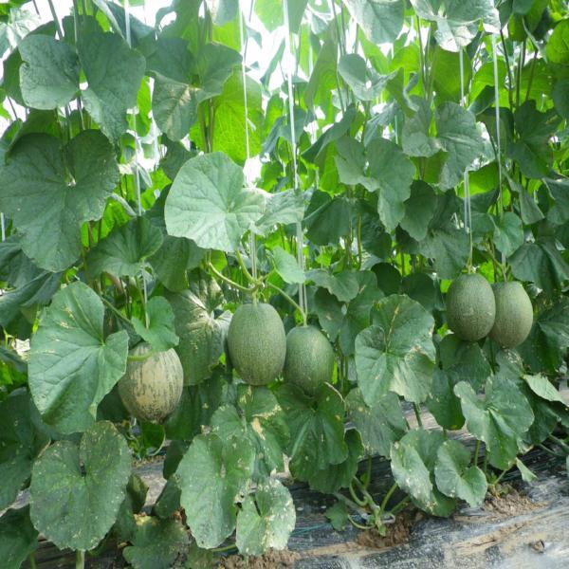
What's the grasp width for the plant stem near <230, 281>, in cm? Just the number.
0.9
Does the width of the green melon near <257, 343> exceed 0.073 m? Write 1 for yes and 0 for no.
1
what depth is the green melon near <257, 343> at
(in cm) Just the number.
166.9
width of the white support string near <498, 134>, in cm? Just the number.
0.4
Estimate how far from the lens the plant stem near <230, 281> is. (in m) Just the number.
1.709
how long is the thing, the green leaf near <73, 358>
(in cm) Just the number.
25.6
